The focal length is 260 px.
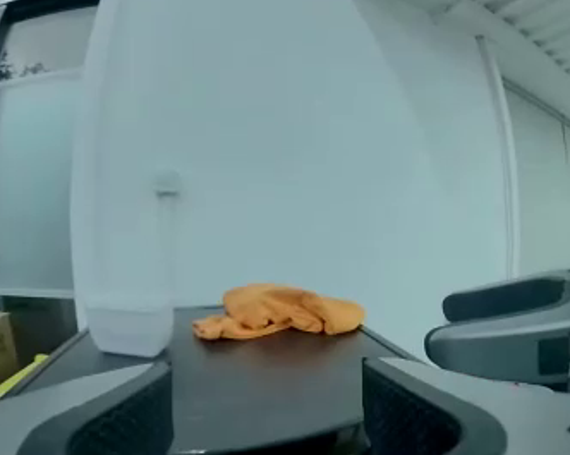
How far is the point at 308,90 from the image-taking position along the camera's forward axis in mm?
1049

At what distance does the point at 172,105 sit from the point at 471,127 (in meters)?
1.576

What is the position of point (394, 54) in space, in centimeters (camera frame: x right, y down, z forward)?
(57.4, -90.5, 116.4)

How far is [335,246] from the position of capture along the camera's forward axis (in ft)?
3.520

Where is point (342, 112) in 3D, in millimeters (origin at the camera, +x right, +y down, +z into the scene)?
(256, -509, 1086)

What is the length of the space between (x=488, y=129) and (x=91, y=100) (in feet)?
6.867

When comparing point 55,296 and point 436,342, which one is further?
point 55,296

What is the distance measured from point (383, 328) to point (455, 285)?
1.627ft

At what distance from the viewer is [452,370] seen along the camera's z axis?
122 mm

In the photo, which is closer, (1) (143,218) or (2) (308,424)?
(2) (308,424)

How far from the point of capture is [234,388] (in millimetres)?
302

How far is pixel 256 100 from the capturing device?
0.997 m

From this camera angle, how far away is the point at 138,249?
34.89 inches

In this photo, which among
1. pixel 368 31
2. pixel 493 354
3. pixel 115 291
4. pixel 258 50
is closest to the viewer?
pixel 493 354

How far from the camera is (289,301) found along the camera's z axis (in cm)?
51.3

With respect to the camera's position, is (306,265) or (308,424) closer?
(308,424)

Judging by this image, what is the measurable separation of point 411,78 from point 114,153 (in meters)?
1.441

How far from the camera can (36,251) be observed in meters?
1.031

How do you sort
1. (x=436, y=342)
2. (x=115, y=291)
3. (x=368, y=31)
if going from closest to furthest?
1. (x=436, y=342)
2. (x=115, y=291)
3. (x=368, y=31)

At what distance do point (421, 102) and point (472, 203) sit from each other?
24.46 inches

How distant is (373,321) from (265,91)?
1.114 meters

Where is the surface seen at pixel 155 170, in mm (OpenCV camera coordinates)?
(-488, -217, 904)

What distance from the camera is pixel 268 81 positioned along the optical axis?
3.309ft
